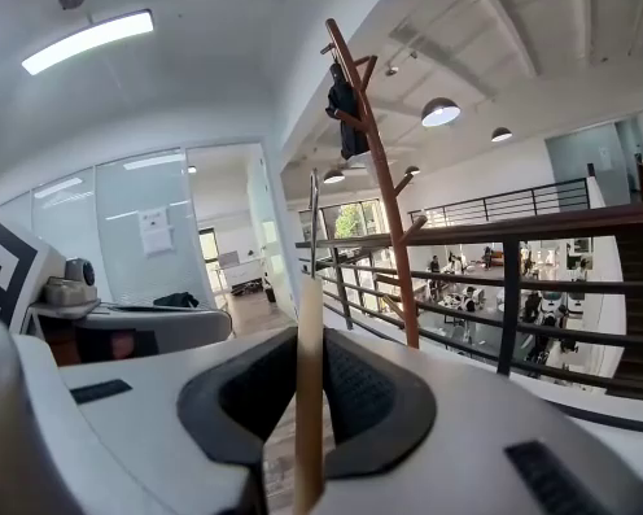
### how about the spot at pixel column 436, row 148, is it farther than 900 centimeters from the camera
no

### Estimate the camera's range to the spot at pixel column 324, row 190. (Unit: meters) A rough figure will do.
5.57

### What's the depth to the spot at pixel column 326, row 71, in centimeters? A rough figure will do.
101

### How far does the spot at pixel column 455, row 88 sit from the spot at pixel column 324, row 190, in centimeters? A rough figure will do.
421

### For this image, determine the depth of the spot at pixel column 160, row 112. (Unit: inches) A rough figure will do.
60

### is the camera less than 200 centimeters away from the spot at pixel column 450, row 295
no

